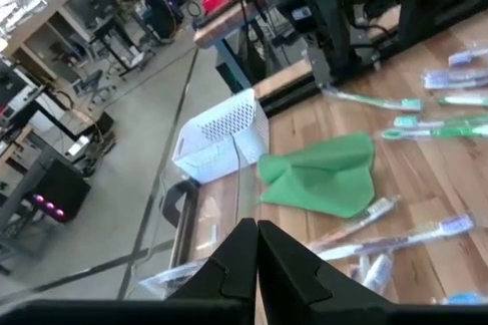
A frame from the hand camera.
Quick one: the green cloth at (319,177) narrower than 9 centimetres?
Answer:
no
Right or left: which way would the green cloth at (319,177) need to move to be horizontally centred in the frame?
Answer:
left
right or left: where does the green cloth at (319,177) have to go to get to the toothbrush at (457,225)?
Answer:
right
